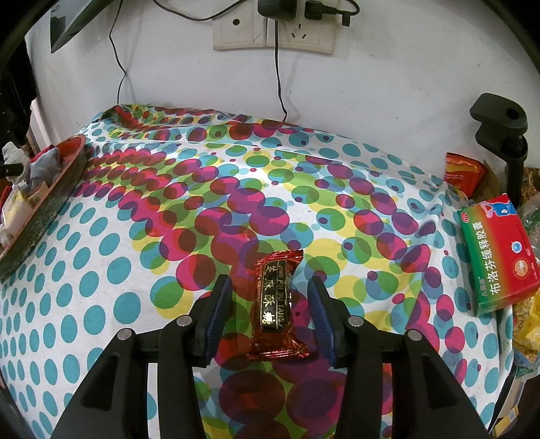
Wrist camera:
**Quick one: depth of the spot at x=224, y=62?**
Around 0.232 m.

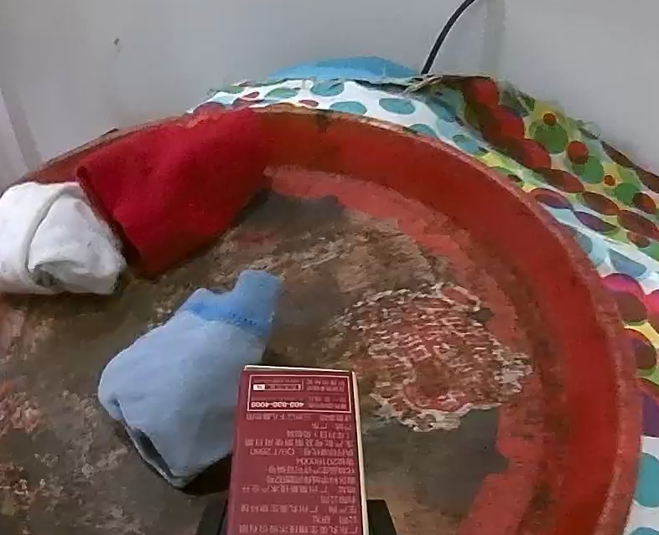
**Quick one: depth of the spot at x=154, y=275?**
Around 0.238 m.

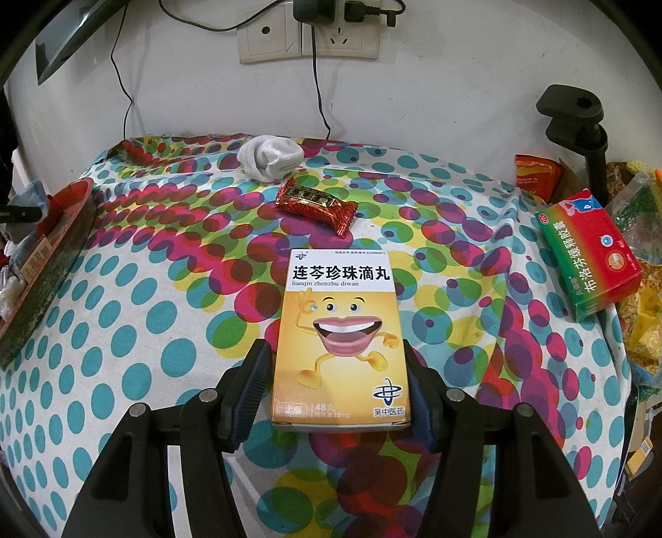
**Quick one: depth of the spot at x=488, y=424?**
Around 0.064 m.

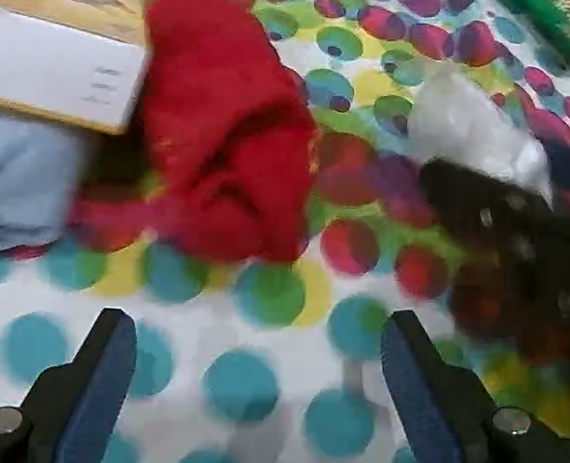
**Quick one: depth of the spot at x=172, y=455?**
Around 0.149 m.

